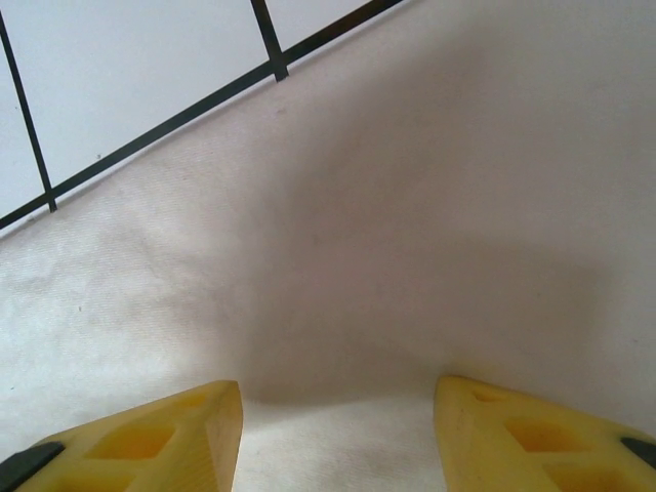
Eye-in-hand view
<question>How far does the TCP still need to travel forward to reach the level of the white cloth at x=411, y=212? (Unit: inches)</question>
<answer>About 0.9 inches</answer>
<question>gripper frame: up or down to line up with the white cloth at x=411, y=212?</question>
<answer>Up</answer>
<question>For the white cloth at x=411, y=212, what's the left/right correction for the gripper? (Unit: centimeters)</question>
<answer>1.8 centimeters right</answer>
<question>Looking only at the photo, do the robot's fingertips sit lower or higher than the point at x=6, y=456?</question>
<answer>Higher</answer>
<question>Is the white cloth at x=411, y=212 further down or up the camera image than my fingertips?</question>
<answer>Up</answer>
